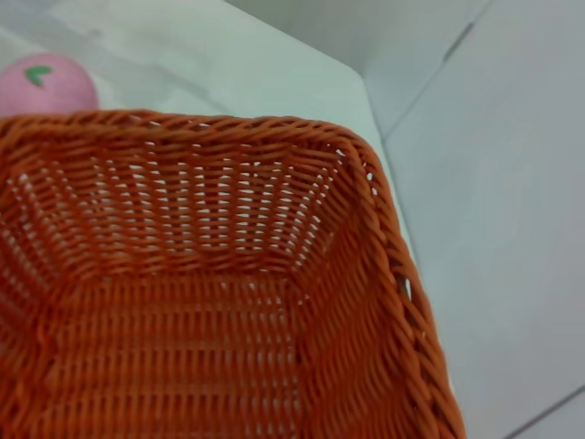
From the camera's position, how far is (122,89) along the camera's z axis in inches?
18.30

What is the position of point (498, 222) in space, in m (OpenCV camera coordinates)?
(0.140, 0.001, 0.389)

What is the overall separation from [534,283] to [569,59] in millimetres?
151

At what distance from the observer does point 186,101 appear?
50.0 cm

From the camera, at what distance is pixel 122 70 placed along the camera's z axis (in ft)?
1.591

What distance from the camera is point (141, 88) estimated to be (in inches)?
18.85

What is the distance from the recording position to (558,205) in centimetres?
34.2

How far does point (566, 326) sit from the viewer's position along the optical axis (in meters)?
0.315

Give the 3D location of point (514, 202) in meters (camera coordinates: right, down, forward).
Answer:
(0.147, -0.012, 0.379)

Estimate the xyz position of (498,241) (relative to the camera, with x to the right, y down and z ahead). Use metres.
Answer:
(0.138, 0.015, 0.384)

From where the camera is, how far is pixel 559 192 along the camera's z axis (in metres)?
0.343

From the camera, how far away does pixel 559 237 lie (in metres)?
0.334

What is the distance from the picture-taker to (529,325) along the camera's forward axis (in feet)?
1.117
